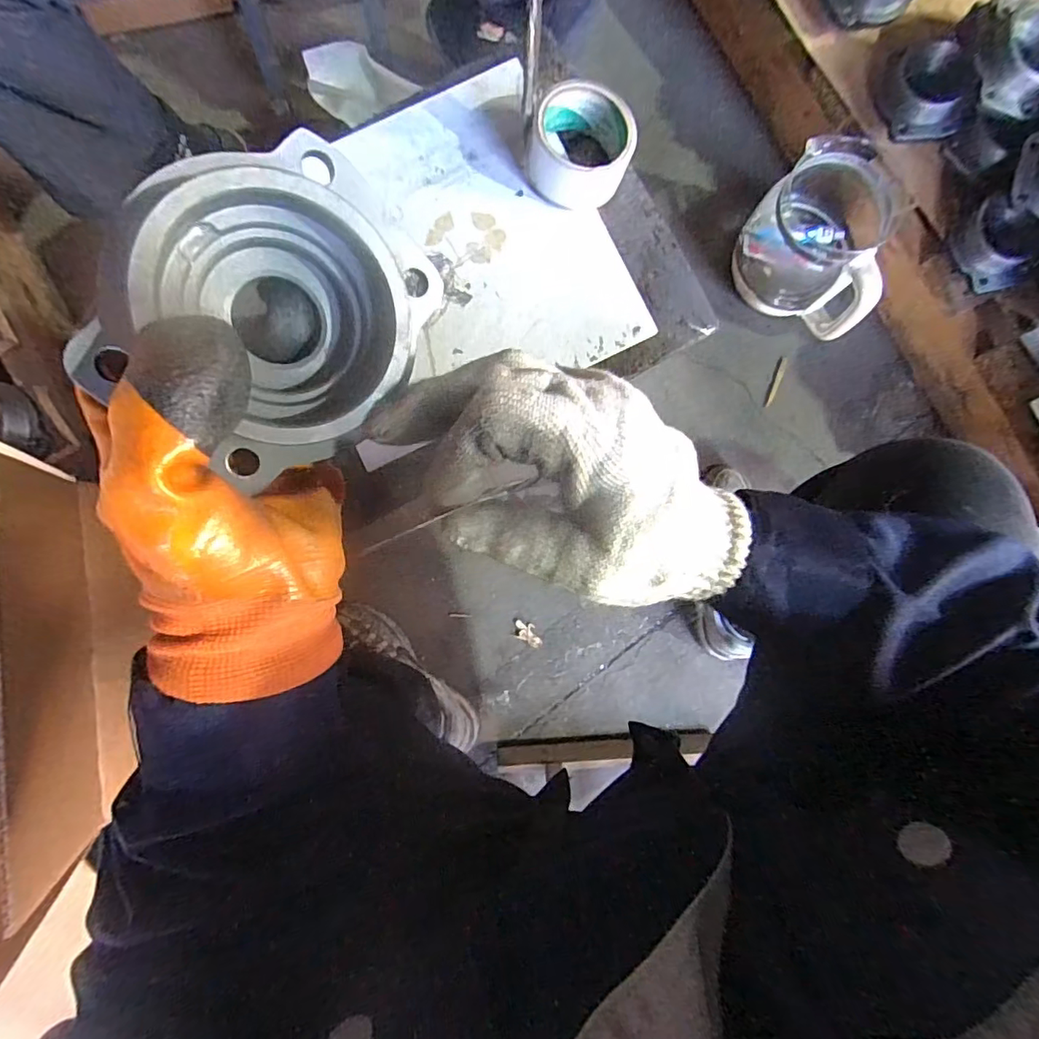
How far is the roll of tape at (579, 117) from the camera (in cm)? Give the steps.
Edges: (578, 79), (578, 210)
Actual span ≈ 12.0 cm
Apparent span = 210 - 79 = 131 px
Focal length ≈ 530 px
Distance from the camera = focal length · actual span / apparent span = 530 · 12.0 / 131 = 48.5 cm
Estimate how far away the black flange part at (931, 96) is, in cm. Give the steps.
Edges: (926, 38), (926, 142)
Actual span ≈ 12.6 cm
Apparent span = 142 - 38 = 104 px
Distance from the camera = focal length · actual span / apparent span = 530 · 12.6 / 104 = 64.2 cm
